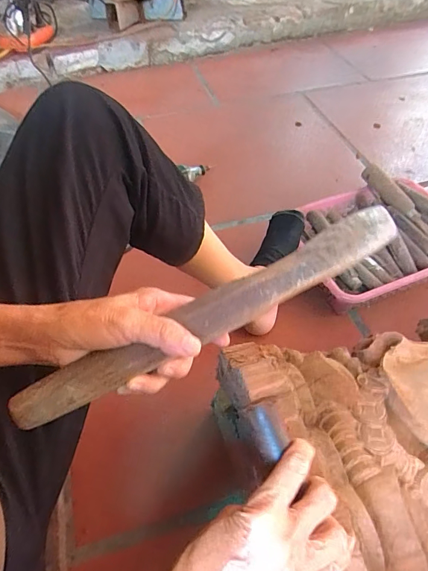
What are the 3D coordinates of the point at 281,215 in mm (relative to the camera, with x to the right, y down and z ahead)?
(123, -127, 720)

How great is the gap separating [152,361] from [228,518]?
0.12m

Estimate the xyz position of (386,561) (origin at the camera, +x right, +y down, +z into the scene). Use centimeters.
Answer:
(14.3, 22.9, 33.3)

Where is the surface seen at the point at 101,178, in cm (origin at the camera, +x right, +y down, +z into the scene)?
(-10.8, -10.3, 38.0)

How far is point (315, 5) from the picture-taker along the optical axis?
1557 mm

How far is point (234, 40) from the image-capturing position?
1425 millimetres

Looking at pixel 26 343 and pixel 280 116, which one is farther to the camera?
pixel 280 116

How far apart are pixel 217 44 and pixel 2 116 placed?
0.80 m

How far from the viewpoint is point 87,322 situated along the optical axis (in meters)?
0.30

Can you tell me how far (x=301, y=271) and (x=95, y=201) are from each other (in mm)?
205

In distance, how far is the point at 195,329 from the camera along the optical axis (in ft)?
1.02

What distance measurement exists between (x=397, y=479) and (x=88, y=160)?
403mm

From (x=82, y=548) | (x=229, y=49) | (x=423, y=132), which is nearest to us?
(x=82, y=548)

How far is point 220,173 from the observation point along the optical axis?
967 millimetres

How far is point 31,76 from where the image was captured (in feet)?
4.26

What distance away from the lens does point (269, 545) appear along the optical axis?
25.3cm

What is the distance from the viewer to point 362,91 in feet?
4.08

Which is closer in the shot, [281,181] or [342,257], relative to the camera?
[342,257]

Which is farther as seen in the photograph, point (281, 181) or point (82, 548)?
point (281, 181)

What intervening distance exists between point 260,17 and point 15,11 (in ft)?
2.77

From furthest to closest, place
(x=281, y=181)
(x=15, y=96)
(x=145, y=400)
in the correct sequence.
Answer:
(x=15, y=96), (x=281, y=181), (x=145, y=400)

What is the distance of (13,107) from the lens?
1.25m

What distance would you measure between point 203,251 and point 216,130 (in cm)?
69.5
